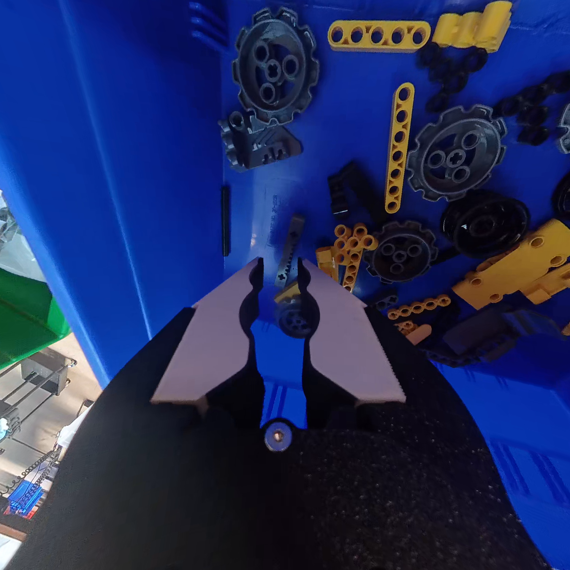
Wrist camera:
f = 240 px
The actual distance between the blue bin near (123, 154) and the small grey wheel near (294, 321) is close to 114 mm.
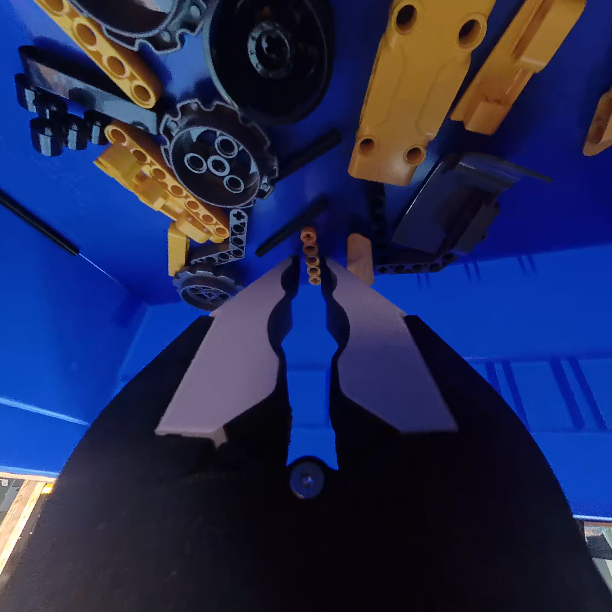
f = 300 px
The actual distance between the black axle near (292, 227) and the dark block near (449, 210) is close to 66 mm.
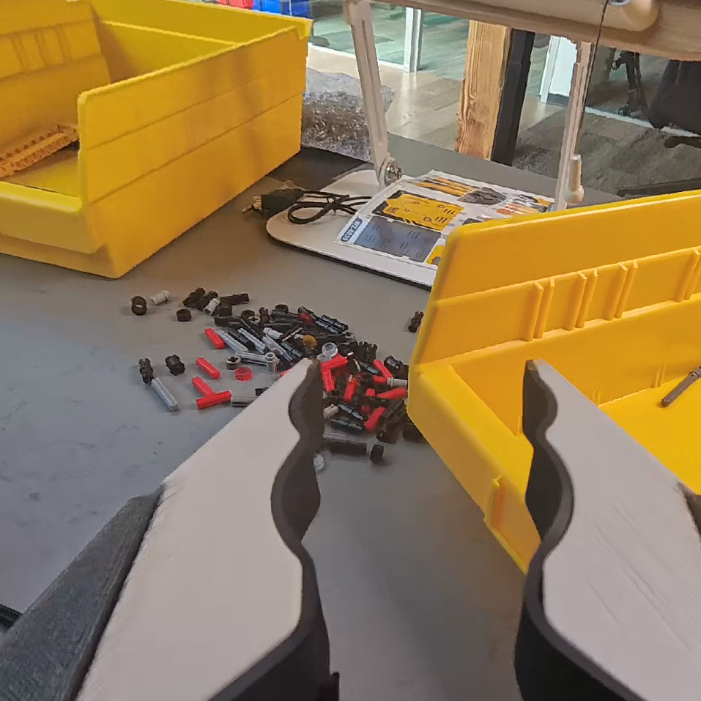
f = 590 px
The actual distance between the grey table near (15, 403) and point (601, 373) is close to 270 mm.
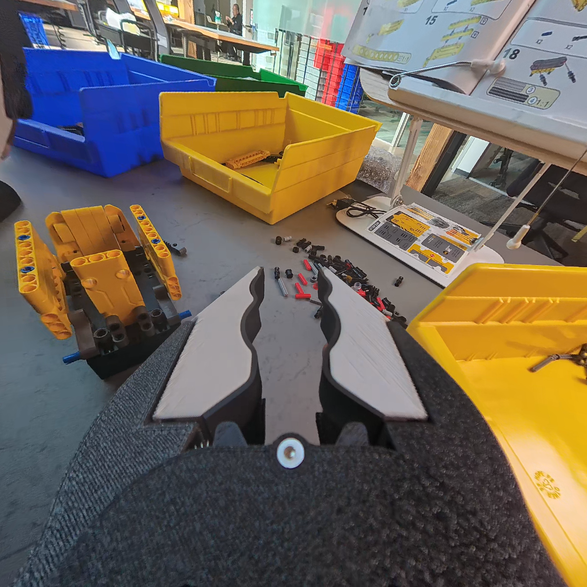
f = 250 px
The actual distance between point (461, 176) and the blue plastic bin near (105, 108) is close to 3906 mm.
